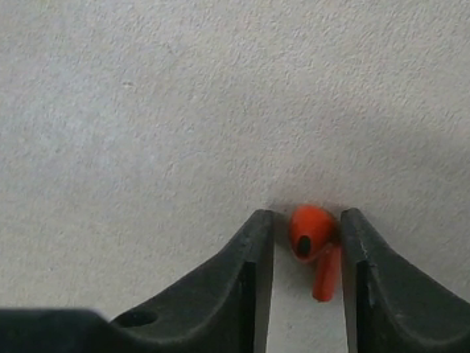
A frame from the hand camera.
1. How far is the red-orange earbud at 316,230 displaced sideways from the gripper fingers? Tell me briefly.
0.1 inches to the right, approximately.
